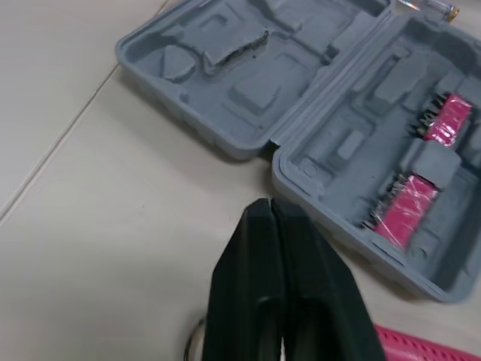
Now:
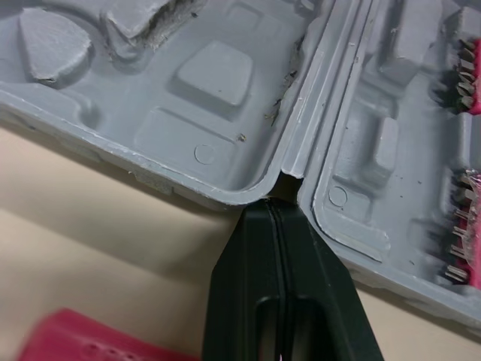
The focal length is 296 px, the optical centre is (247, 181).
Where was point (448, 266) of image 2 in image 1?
on the gripper
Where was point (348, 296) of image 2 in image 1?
on the gripper
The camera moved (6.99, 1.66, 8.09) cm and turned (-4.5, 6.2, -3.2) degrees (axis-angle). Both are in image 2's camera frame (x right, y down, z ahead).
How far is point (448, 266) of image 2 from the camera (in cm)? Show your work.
Same point in image 1: it moves with the camera, so can't triangulate
Depth ≈ 10.0 cm
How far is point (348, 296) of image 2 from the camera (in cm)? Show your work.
Same point in image 1: it moves with the camera, so can't triangulate
Depth ≈ 6.0 cm
